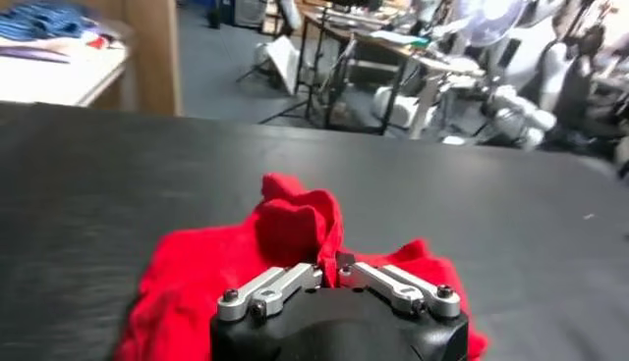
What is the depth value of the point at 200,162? The camera is separated from the point at 200,162 by 18.6 in.
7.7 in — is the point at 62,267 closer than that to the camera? No.
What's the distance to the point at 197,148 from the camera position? The point at 197,148 sits 19.8 in from the camera.
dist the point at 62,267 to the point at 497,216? As the crow flies, the point at 62,267 to the point at 497,216 is 22.1 in.
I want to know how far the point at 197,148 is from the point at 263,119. As the crow flies, the point at 197,148 to the point at 263,119 is 86.8 in.
